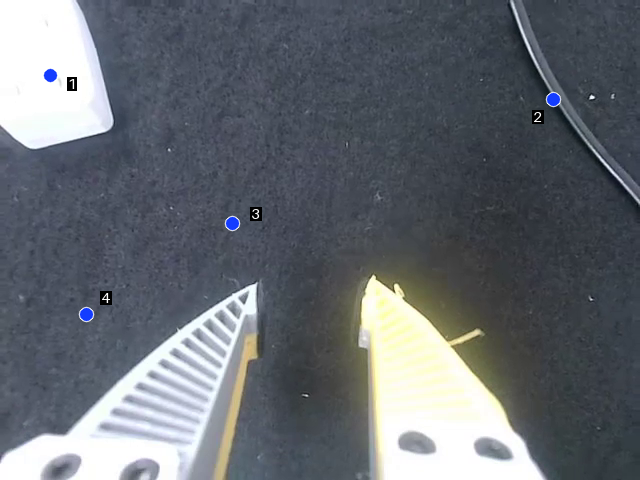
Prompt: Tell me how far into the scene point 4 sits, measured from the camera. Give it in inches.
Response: 5.7

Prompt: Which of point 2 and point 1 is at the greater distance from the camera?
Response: point 2

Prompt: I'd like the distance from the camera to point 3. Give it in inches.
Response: 6.1

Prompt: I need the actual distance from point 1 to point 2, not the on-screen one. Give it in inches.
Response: 6.9

